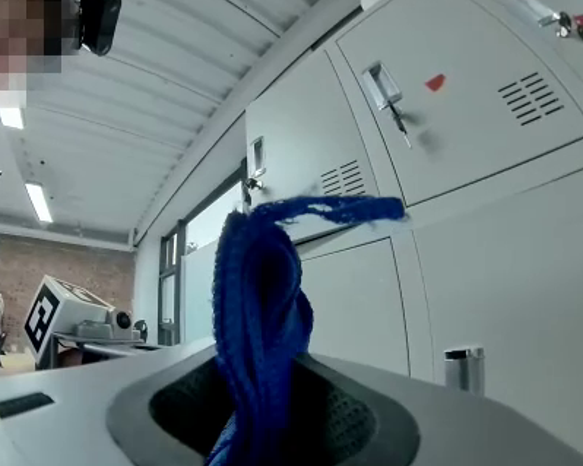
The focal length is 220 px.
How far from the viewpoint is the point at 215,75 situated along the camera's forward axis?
139.4cm

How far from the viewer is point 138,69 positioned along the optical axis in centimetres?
114.6

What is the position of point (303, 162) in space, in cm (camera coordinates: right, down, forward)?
(2.3, -13.2, 40.4)

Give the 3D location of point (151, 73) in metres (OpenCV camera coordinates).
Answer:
(-1.003, -1.182, 1.220)

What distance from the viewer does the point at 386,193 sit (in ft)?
0.988

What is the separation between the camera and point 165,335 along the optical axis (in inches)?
120.40

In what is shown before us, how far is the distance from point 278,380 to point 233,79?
1.912m

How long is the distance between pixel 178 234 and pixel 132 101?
6.990 ft

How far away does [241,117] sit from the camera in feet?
5.354

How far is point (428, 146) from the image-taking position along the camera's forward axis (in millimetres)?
266

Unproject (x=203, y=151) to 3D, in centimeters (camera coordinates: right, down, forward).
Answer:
(-82.5, -78.5, 192.8)

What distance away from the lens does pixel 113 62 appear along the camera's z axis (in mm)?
1017

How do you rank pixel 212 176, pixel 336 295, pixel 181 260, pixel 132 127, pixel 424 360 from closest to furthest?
pixel 424 360
pixel 336 295
pixel 132 127
pixel 212 176
pixel 181 260

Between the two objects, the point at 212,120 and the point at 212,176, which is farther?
the point at 212,176

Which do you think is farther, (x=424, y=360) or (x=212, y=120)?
(x=212, y=120)

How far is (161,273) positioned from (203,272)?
62.47 inches

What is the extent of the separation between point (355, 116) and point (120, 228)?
15.551ft

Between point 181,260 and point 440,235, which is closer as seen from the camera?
point 440,235

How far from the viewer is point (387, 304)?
0.275 m

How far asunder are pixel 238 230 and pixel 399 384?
3.08 inches

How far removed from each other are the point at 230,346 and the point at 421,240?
0.877 ft

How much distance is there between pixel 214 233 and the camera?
250.7 centimetres

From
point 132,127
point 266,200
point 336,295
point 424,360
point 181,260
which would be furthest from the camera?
point 181,260
